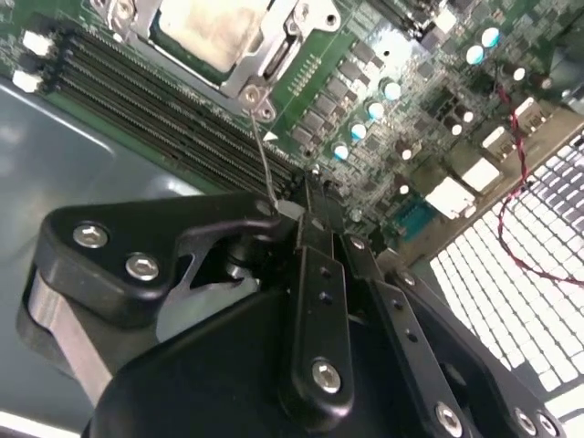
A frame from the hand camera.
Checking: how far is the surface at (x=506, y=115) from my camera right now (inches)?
7.2 in.
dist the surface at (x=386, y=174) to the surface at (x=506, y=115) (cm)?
6.8 cm.
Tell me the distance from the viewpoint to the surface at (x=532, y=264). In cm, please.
15.1 cm.
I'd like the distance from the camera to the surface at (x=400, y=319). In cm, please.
8.7 cm.
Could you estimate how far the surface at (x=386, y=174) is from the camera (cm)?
21.5 cm.
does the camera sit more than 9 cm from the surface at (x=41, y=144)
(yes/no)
Yes.
